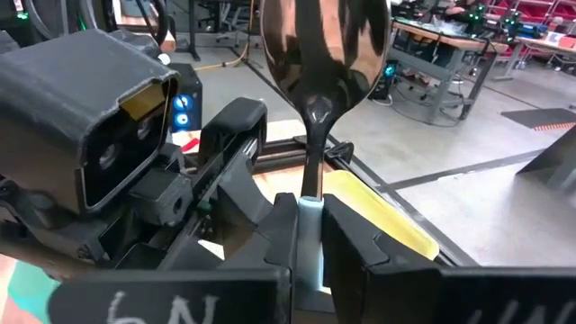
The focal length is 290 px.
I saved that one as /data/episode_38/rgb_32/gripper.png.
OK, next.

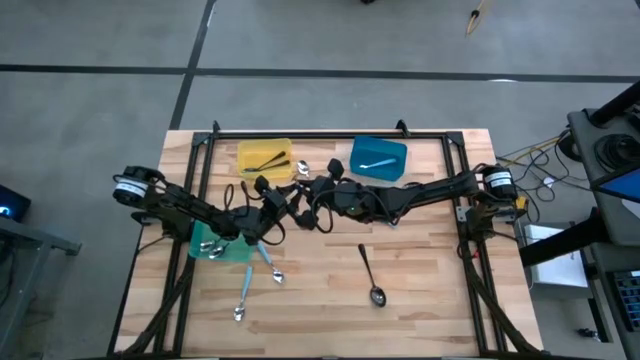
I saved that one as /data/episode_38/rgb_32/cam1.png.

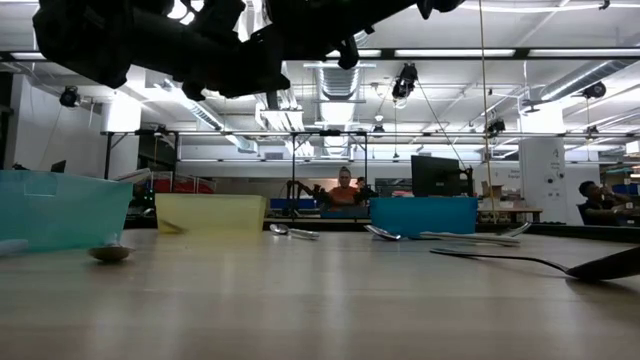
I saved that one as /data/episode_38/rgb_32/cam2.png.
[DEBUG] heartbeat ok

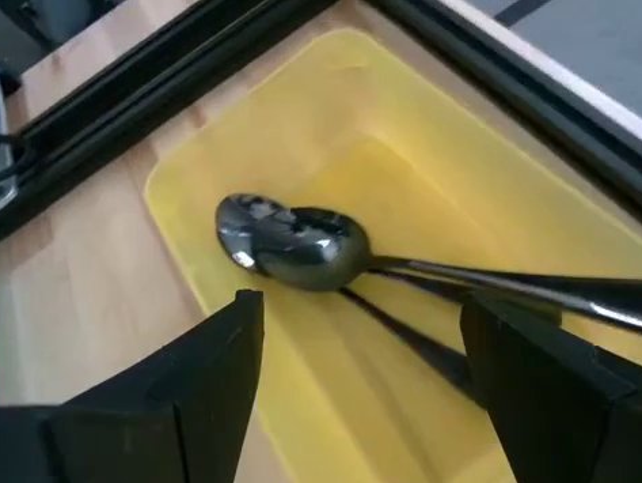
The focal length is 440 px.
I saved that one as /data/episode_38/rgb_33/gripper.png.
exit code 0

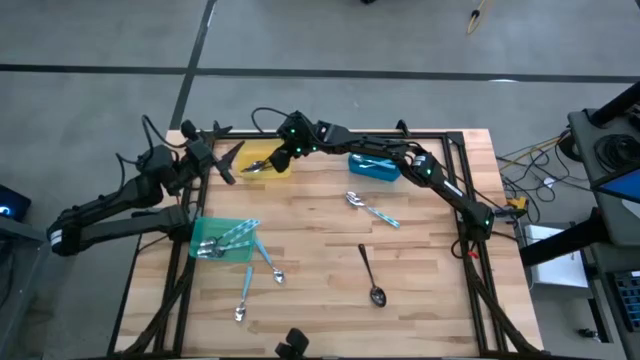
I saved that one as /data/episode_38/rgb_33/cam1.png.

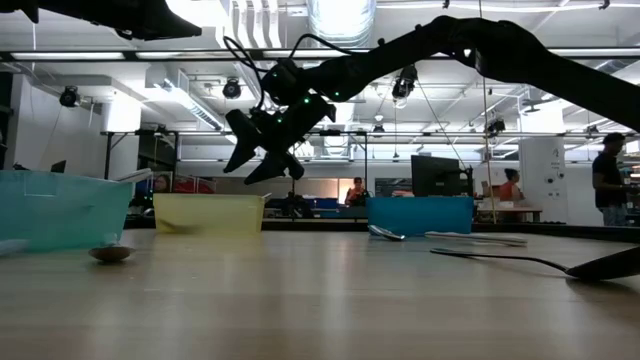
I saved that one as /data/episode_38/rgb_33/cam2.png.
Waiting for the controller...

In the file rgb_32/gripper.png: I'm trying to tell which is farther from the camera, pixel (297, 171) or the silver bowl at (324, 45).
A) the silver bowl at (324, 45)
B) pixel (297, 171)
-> B
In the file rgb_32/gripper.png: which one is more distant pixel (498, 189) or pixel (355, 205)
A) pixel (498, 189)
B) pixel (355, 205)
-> A
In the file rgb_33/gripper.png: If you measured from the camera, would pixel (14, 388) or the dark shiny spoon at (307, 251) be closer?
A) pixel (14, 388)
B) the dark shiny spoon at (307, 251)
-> B
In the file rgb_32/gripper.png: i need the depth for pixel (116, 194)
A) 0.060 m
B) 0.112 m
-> B
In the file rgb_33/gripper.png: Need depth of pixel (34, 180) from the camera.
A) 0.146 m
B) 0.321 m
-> B
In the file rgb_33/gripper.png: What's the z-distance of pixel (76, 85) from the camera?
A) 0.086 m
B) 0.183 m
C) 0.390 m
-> C
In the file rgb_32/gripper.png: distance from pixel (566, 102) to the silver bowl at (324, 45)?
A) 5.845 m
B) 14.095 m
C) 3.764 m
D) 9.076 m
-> A
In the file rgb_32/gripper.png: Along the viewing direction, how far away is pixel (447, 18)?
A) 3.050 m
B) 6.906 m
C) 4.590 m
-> A
